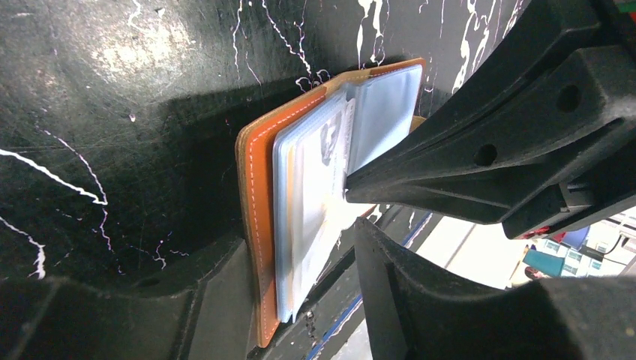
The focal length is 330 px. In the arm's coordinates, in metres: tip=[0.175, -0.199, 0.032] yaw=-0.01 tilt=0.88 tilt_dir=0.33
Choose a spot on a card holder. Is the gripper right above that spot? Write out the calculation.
Card holder: pixel (255, 142)
Where the gripper would land: (306, 221)
Gap right in the image ~ -0.031 m
Gap up in the image ~ 0.055 m
Image right, in the arm's axes = (cos(yaw), sin(yaw)) = (cos(-0.01), sin(-0.01)) = (1.000, -0.010)
Image up, in the arm's axes = (-sin(yaw), cos(yaw)) = (0.010, 1.000)
Move = gap right * image right + gap up * image up = -0.031 * (1.000, -0.010) + 0.055 * (0.010, 1.000) = (-0.030, 0.055) m
Target = tip + move = (0.175, -0.199) + (-0.030, 0.055) = (0.145, -0.144) m
Length of the move = sqrt((-0.030)**2 + 0.055**2) = 0.063 m
Lined up (within 0.02 m)? 0.063 >= 0.02, so no
